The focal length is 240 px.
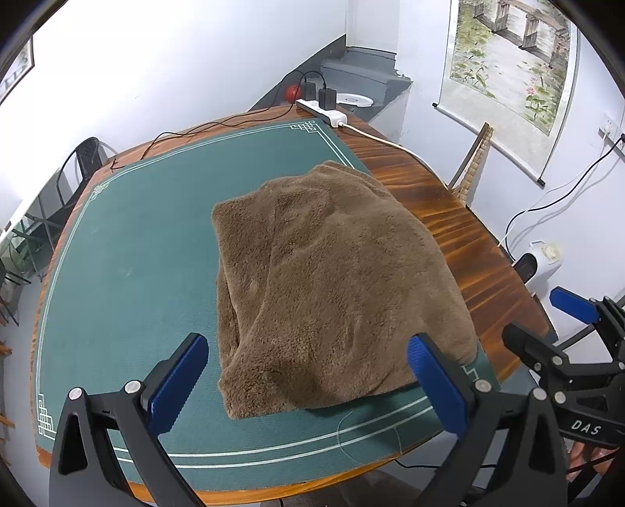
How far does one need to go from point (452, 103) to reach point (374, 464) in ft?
4.992

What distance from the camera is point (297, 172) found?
0.464 m

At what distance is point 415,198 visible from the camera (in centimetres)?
41.7

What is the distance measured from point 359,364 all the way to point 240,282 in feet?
0.423

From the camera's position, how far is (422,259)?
0.226 metres

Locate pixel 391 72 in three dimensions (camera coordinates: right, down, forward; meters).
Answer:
(0.601, -1.368, 1.222)

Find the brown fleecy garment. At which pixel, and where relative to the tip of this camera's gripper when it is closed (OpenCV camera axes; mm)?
(332, 289), offset (21, -14, 72)

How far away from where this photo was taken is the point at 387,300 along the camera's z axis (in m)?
0.197

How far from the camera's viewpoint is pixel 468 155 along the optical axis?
89.0 centimetres

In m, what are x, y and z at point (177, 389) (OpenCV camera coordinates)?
(-0.050, 0.048, 0.074)

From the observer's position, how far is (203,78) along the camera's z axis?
1329mm

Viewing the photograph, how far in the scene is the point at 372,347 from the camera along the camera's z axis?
0.172m

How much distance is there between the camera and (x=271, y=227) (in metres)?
0.242

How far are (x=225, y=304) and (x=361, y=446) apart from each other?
197 mm

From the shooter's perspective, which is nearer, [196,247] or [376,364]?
[376,364]

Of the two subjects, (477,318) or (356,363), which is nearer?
(356,363)

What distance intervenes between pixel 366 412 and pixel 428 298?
0.426 ft

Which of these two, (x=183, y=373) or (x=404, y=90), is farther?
(x=404, y=90)
